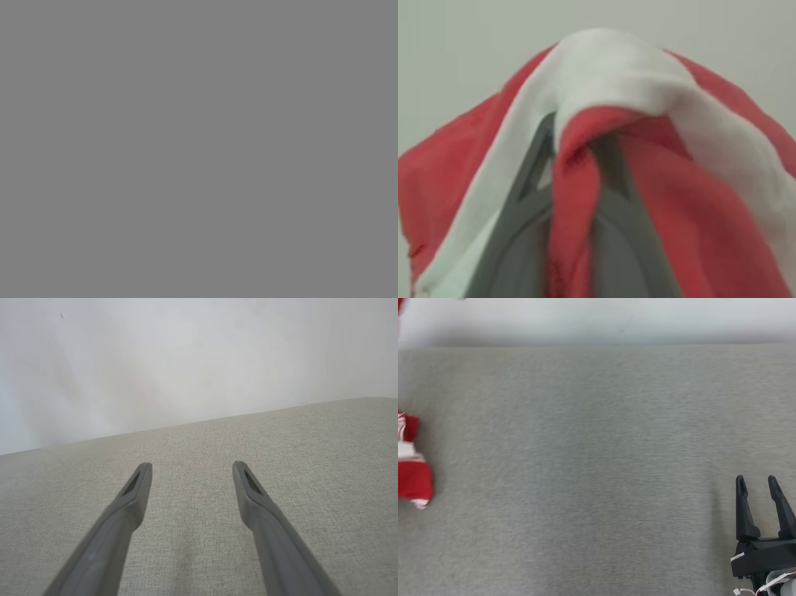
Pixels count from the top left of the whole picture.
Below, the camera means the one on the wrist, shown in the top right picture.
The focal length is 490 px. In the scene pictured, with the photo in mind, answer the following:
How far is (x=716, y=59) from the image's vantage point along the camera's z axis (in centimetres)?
43.8

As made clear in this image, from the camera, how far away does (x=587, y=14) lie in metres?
0.415

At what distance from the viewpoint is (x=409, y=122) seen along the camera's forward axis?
417 mm

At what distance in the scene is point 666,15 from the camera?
0.423m

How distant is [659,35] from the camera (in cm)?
42.5

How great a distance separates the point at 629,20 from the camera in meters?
0.418

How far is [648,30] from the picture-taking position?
1.387ft

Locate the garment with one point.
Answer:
[743, 252]
